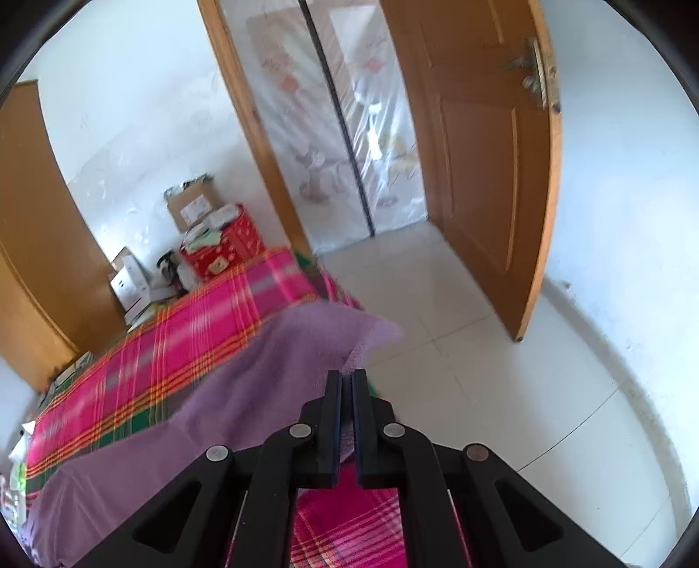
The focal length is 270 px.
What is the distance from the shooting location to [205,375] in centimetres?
23.1

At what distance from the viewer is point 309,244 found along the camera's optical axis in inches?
56.20

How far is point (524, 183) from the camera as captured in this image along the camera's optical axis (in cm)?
57.1

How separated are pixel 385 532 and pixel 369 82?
63.24 inches

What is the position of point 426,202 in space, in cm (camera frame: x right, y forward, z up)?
(50.7, 157.3, 66.0)

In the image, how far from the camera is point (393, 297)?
123.7 cm

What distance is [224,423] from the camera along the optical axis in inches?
5.27

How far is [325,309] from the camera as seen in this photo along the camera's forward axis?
0.172 m

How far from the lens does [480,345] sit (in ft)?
3.053

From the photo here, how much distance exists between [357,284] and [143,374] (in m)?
1.169

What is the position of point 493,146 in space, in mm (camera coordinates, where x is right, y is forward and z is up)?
(461, 643, 505)

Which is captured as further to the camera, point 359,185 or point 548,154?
point 359,185

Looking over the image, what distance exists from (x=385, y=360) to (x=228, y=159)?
1053 mm

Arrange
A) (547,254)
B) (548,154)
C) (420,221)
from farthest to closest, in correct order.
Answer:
(420,221), (547,254), (548,154)

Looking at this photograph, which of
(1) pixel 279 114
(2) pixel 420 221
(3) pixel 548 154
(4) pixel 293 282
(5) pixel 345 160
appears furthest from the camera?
(2) pixel 420 221

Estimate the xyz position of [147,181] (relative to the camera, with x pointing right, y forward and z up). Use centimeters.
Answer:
(-88.6, 85.3, 55.3)

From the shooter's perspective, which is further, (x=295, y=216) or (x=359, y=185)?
(x=359, y=185)

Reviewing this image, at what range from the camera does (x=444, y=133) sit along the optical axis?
0.938 metres

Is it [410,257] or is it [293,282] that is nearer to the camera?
[293,282]

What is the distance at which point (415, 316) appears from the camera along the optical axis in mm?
1124

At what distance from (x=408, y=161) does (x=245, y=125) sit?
950 millimetres

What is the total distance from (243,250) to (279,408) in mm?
959

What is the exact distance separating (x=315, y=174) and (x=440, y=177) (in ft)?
2.169
